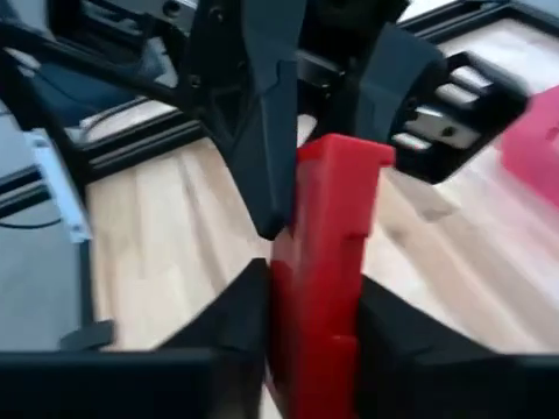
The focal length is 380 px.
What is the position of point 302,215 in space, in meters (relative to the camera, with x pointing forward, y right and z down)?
(0.080, 0.005, 0.001)

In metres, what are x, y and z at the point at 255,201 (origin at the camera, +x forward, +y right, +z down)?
(0.094, -0.006, -0.002)

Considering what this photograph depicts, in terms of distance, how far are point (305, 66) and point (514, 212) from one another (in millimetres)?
354

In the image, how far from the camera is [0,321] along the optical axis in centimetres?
150.4

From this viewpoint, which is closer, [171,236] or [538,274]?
[538,274]

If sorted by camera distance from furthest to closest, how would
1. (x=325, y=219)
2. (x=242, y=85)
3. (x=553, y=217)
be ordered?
(x=553, y=217) → (x=242, y=85) → (x=325, y=219)

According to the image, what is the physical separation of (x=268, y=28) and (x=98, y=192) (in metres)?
0.51

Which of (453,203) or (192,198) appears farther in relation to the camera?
(192,198)

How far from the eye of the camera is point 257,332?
0.228 ft

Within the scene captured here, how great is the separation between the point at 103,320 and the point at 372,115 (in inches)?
15.27

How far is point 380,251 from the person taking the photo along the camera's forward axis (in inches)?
15.60

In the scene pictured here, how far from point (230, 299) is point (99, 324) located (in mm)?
369

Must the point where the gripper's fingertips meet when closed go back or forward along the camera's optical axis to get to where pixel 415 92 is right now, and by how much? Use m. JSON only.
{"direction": "forward", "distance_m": 0.025}

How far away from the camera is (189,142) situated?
57.4cm

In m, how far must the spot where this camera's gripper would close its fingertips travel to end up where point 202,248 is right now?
0.34

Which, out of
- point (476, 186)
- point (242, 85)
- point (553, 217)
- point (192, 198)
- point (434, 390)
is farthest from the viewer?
point (192, 198)

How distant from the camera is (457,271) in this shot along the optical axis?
0.37 m

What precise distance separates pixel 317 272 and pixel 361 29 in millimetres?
105

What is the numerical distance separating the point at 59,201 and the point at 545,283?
1.787 feet

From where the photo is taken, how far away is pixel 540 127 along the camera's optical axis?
0.43 metres

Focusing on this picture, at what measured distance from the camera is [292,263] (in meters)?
0.08

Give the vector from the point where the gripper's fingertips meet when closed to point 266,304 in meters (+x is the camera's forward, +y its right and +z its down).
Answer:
(-0.028, -0.009, 0.001)

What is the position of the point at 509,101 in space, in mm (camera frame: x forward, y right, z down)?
(158, 95, -44)

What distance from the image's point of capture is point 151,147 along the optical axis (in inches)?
21.96

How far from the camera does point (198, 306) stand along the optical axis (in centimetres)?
38.8

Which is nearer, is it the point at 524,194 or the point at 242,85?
the point at 242,85

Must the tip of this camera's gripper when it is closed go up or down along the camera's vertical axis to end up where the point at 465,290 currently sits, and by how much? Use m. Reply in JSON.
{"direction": "down", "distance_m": 0.056}
